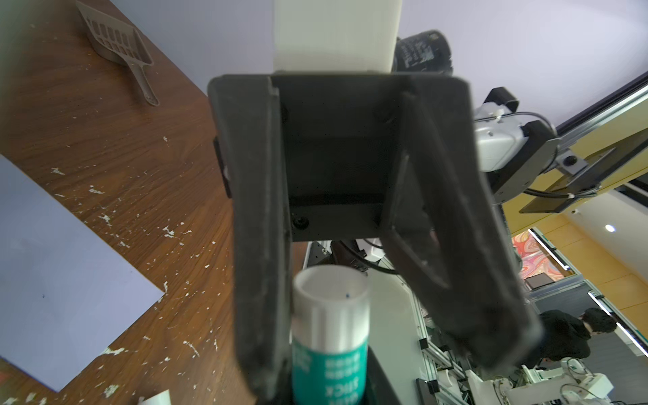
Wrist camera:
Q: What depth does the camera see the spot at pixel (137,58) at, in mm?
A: Measured from the camera, the spot at pixel (137,58) is 431 mm away.
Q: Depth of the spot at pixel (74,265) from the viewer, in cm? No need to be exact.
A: The distance from the camera to the spot at pixel (74,265) is 23 cm.
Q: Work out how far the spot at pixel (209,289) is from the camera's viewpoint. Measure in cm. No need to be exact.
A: In camera coordinates, the spot at pixel (209,289) has a depth of 33 cm.
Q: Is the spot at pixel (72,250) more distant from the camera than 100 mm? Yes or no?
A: Yes
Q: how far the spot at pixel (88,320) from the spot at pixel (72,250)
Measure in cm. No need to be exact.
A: The segment joining the spot at pixel (88,320) and the spot at pixel (72,250) has a length of 7 cm.
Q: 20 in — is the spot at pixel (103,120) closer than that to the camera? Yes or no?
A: Yes
